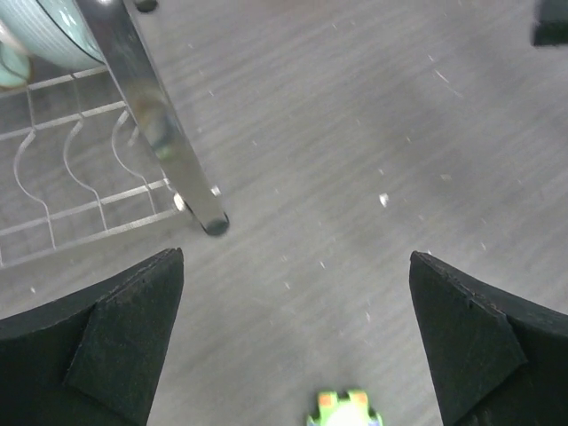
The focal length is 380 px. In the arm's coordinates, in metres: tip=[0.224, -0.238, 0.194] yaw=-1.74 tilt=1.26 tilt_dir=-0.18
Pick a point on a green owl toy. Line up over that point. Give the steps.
Green owl toy: at (343, 410)
Going straight down, the gripper lands at: (288, 319)
Offset right in the picture ≈ 0.041 m
Offset up in the picture ≈ -0.066 m
Picture right, in the arm's axes = (cos(yaw), sin(yaw)) = (cos(-1.74), sin(-1.74)) = (-0.168, -0.986)
Picture up, in the arm's axes = (-sin(yaw), cos(yaw)) = (0.986, -0.168)
Move = offset right × picture right + offset up × picture up = 0.041 × (-0.168, -0.986) + (-0.066) × (0.986, -0.168) = (-0.072, -0.029) m
Target = tip + move = (0.224, -0.238) + (-0.072, -0.029) = (0.152, -0.267) m
Distance to move = √((-0.072)² + (-0.029)²) = 0.078 m
Already lined up (within 0.02 m)? 0.078 ≥ 0.02, so no
